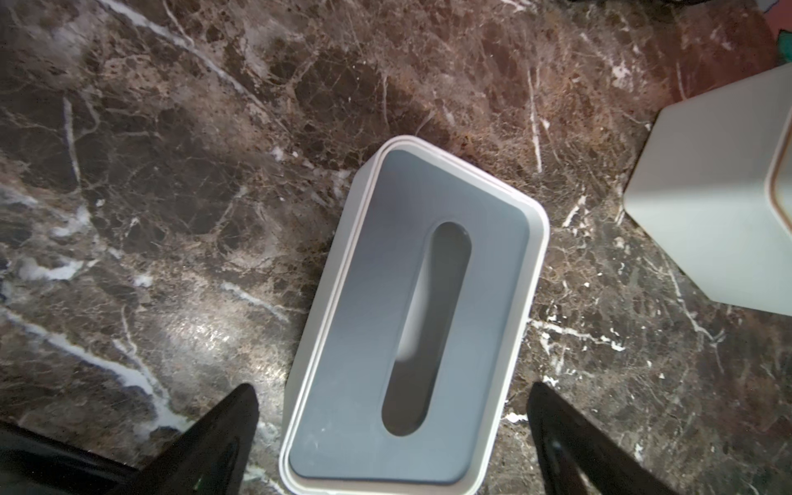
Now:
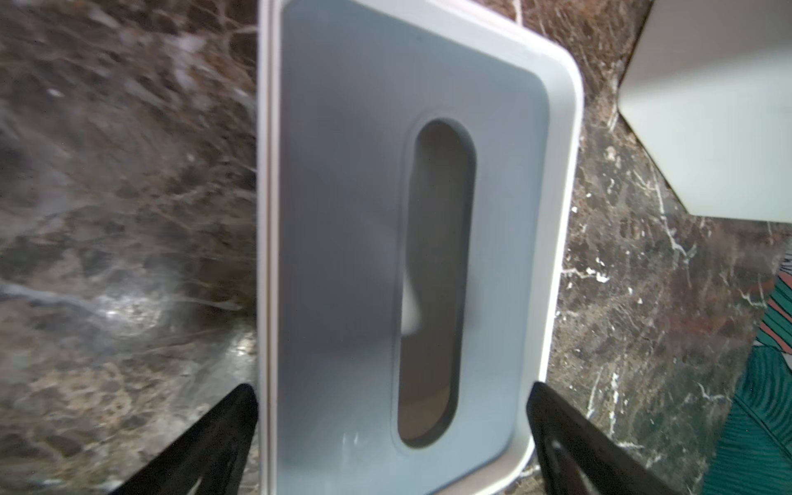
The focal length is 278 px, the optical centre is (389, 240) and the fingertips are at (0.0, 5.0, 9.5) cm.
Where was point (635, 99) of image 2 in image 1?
[637, 203]
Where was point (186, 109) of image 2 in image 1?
[336, 206]
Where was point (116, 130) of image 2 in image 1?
[303, 217]
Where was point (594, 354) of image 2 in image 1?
[613, 418]
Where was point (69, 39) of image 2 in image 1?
[293, 174]
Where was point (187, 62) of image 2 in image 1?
[340, 183]
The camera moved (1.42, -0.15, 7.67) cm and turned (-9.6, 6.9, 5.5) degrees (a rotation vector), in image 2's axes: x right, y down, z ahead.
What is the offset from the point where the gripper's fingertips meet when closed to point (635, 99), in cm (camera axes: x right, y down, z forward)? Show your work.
Same point in image 1: (637, 203)
Lens distortion: small
Without the rotation = (637, 203) rotated by (9.6, -6.9, -5.5) degrees = (585, 139)
Disparity in x = 585 - 635 = -50 px
Pixels from centre = 585 - 389 = 196 px
Depth = (focal length * move right - pixels from centre * move ahead) / disparity = (278 * 1.42 - 196 * 7.67) / (-50) = (394.76 - 1503.32) / (-50) = -1108.56 / (-50) = 22.2 cm
Right of the camera ~ 19.8 cm
Down from the camera ~ -10.5 cm
Offset = (right, down, depth) - fingertips = (19.8, -10.5, 22.2) - (0.0, 5.0, 9.5) = (19.8, -15.5, 12.7) cm
If I closed now, would that point be between the fingertips? no
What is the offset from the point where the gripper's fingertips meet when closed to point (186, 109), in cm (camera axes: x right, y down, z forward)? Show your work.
Same point in image 1: (336, 206)
Lens distortion: small
Without the rotation = (336, 206) rotated by (9.6, -6.9, -5.5) degrees = (292, 163)
Disparity in x = 292 - 186 = 106 px
Pixels from centre = 292 - 389 = -97 px
Depth = (focal length * move right - pixels from centre * move ahead) / disparity = (278 * 1.42 - (-97) * 7.67) / 106 = (394.76 - (-743.99)) / 106 = 1138.75 / 106 = 10.7 cm
Right of the camera ~ -7.8 cm
Down from the camera ~ -4.8 cm
Offset = (right, down, depth) - fingertips = (-7.8, -4.8, 10.7) - (0.0, 5.0, 9.5) = (-7.8, -9.8, 1.2) cm
If I closed now, would that point be between the fingertips? no
